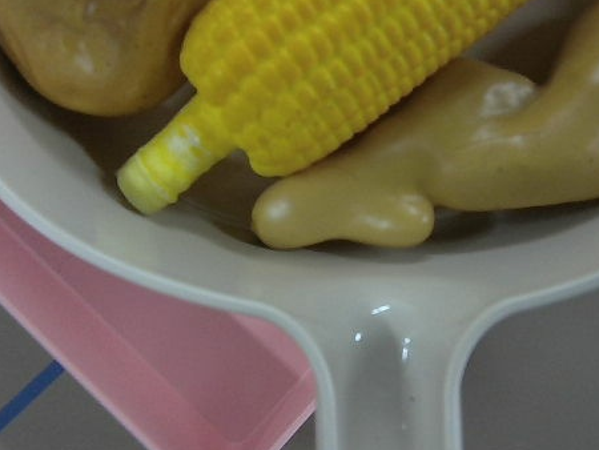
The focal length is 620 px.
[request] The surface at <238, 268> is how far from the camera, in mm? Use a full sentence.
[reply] The distance between the lens and the surface at <238, 268> is 144 mm.
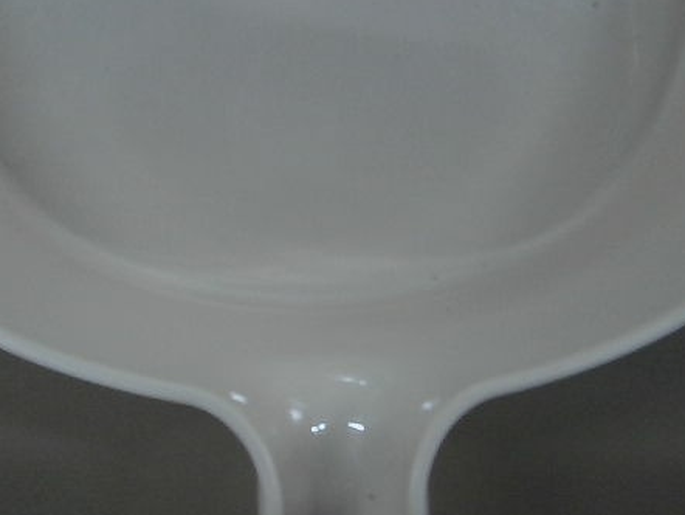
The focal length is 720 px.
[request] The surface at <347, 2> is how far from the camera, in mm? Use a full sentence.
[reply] The distance between the lens and the surface at <347, 2> is 183 mm.
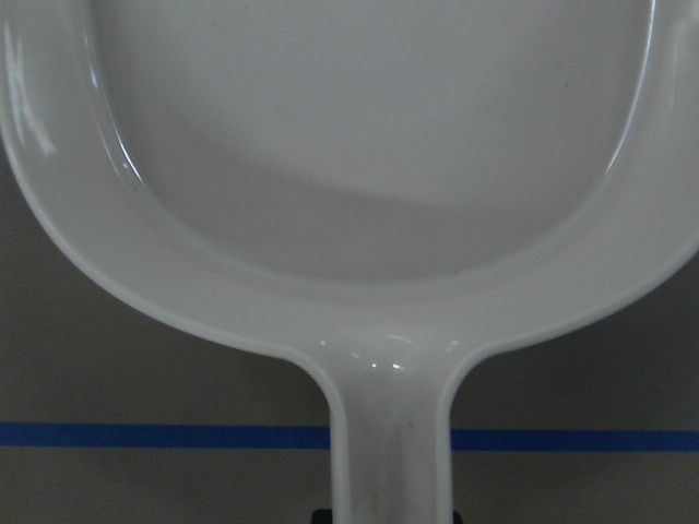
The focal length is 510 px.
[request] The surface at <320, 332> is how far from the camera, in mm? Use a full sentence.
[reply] The distance between the lens and the surface at <320, 332> is 162 mm.
